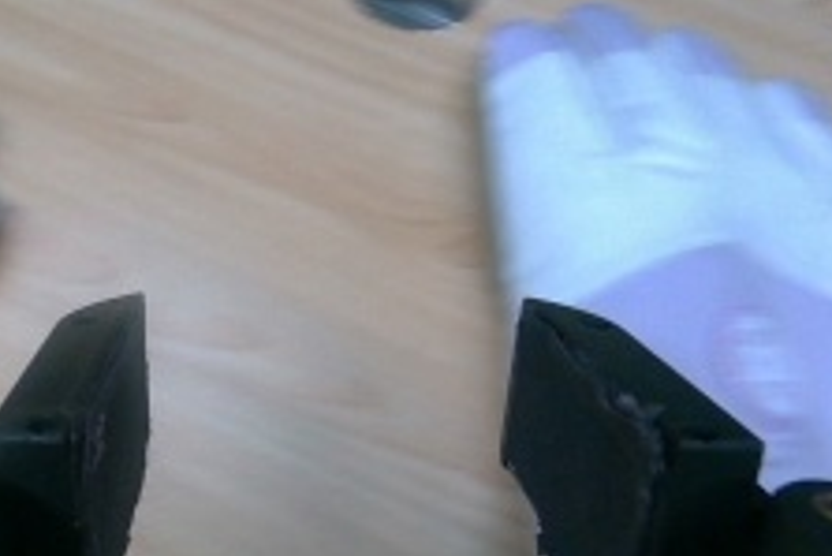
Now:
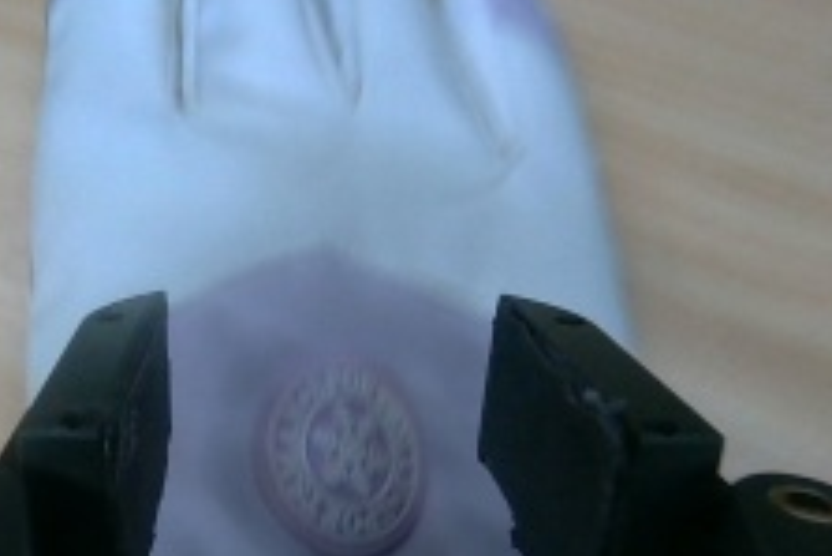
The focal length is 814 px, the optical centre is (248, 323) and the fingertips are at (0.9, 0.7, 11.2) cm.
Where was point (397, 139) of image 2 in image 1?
[758, 180]
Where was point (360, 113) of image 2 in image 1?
[728, 163]
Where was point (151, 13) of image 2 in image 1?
[584, 93]
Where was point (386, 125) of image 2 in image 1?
[747, 171]
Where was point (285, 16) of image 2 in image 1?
[669, 99]
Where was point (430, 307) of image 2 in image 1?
[805, 292]
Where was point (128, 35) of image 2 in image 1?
[571, 106]
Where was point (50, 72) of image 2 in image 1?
[500, 126]
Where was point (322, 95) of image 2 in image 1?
[709, 150]
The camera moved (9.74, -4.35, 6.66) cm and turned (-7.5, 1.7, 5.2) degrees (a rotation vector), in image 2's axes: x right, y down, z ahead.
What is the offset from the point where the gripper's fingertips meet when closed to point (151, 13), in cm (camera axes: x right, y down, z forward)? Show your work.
Match in image 1: (584, 93)
Lens distortion: small
Without the rotation = (584, 93) rotated by (7.5, -1.7, -5.2) degrees = (544, -54)
Disparity in x = 544 - 151 = 393 px
Pixels from centre = 544 - 248 = 296 px
Depth = (focal length * move right - pixels from centre * move ahead) / disparity = (814 * 9.74 - 296 * 6.66) / 393 = (7928.36 - 1971.36) / 393 = 5957 / 393 = 15.2 cm
Right of the camera = (x - centre x) * depth / focal length = (151 - 248) * 15.2 / 814 = -1.8 cm
Down from the camera = (y - centre y) * depth / focal length = (13 - 323) * 15.2 / 814 = -5.8 cm
Offset = (right, down, depth) - fingertips = (-1.8, -5.8, 15.2) - (0.9, 0.7, 11.2) = (-2.7, -6.5, 4.0) cm
Would closing now pinch that exact spot? no
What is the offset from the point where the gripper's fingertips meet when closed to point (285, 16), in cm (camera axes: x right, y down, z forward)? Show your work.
Match in image 1: (669, 99)
Lens distortion: small
Without the rotation = (669, 99) rotated by (7.5, -1.7, -5.2) degrees = (631, -54)
Disparity in x = 631 - 285 = 346 px
Pixels from centre = 631 - 248 = 383 px
Depth = (focal length * move right - pixels from centre * move ahead) / disparity = (814 * 9.74 - 383 * 6.66) / 346 = (7928.36 - 2550.78) / 346 = 5377.58 / 346 = 15.5 cm
Right of the camera = (x - centre x) * depth / focal length = (285 - 248) * 15.5 / 814 = 0.7 cm
Down from the camera = (y - centre y) * depth / focal length = (16 - 323) * 15.5 / 814 = -5.8 cm
Offset = (right, down, depth) - fingertips = (0.7, -5.8, 15.5) - (0.9, 0.7, 11.2) = (-0.2, -6.5, 4.3) cm
Would closing now pinch that exact spot? no
